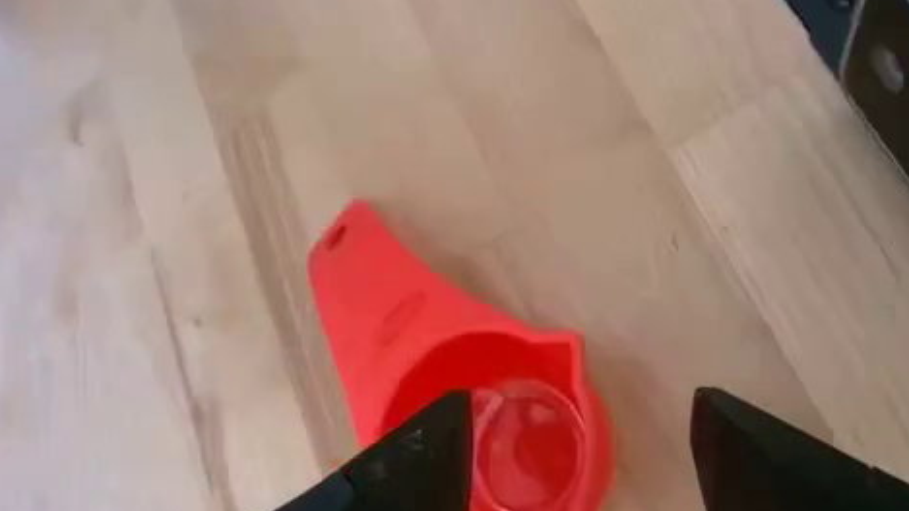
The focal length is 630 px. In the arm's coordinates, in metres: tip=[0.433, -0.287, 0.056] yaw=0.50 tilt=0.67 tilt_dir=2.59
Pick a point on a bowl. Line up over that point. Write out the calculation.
Bowl: pixel (520, 455)
Going straight down, the gripper lands at: (651, 437)
Gap right in the image ≈ -0.033 m
Gap up in the image ≈ -0.005 m
Image right, in the arm's axes = (cos(yaw), sin(yaw)) = (cos(0.50), sin(0.50)) = (0.878, 0.479)
Image up, in the arm's axes = (-sin(yaw), cos(yaw)) = (-0.479, 0.878)
Move = gap right × image right + gap up × image up = -0.033 × (0.878, 0.479) + (-0.005) × (-0.479, 0.878) = (-0.027, -0.020) m
Goal = tip + move = (0.433, -0.287) + (-0.027, -0.020) = (0.406, -0.307) m
Distance to move = √((-0.027)² + (-0.020)²) = 0.034 m
Lined up already (within 0.02 m)? 0.034 ≥ 0.02, so no
